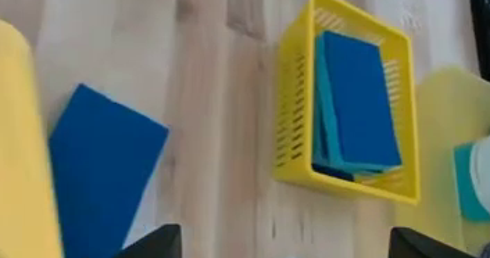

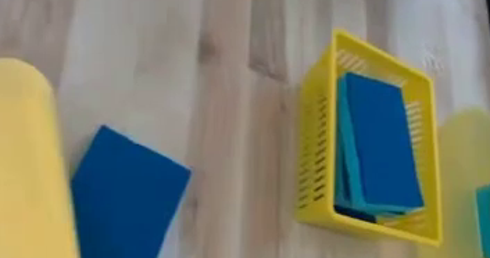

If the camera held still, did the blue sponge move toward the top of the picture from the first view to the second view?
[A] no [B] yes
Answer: A
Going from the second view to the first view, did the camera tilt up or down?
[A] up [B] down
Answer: B
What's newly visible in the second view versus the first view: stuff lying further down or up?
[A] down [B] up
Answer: B
